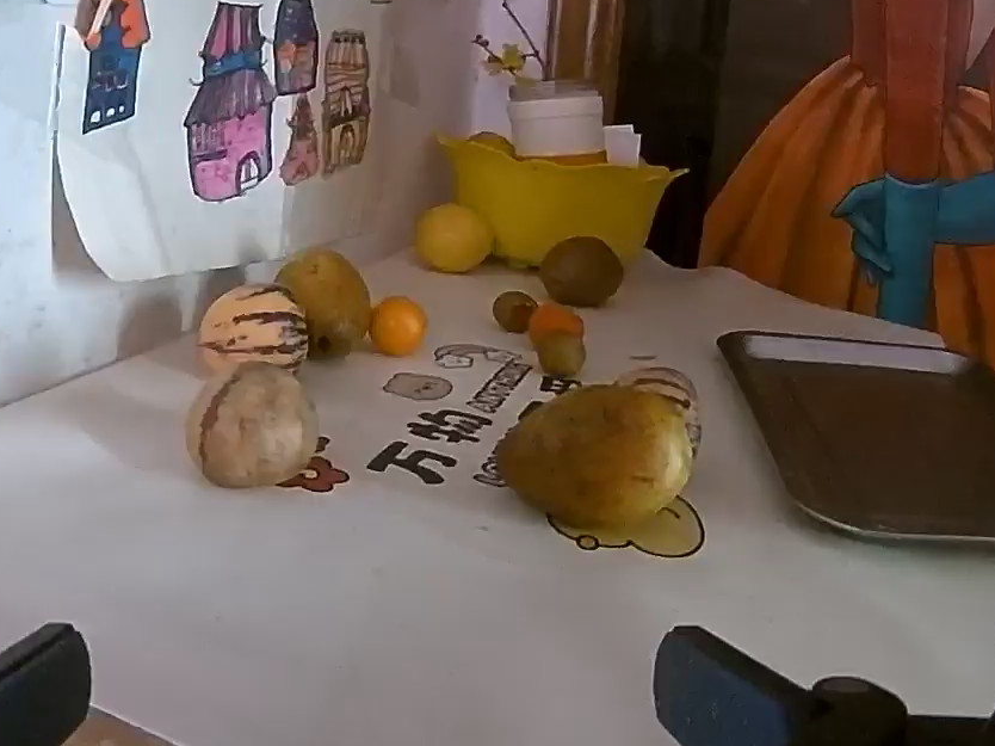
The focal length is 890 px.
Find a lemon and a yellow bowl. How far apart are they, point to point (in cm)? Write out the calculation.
Lemon: pixel (453, 239), depth ≈ 68.5 cm
Yellow bowl: pixel (532, 202), depth ≈ 68.2 cm
Offset across the image ≈ 7.1 cm
Depth offset = 68.5 - 68.2 = 0.3 cm
Straight-line distance = sqrt(offset across the image^2 + depth offset^2) = sqrt(7.1^2 + 0.3^2) = 7.1 cm
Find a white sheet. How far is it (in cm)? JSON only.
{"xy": [407, 654], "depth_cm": 24.1}
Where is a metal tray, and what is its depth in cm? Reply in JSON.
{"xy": [884, 438], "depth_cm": 42.8}
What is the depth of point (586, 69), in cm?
79.6
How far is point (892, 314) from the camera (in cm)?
93.5
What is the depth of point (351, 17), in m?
0.57
